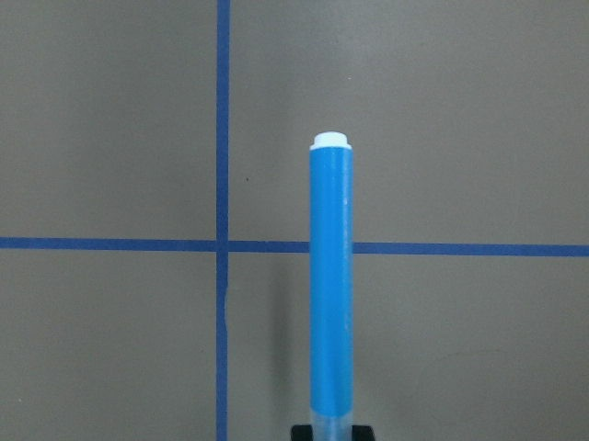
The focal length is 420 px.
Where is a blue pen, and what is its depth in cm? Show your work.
Position in the image: (329, 155)
Edges: (310, 286), (351, 286)
Apparent size = 351 - 310 = 41 px
Physical size ≈ 1.3 cm
Distance from the camera = focal length * physical size / apparent size = 420 * 1.3 / 41 = 13.3 cm
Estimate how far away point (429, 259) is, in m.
0.360
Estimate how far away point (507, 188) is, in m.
0.350
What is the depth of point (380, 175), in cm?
35.1
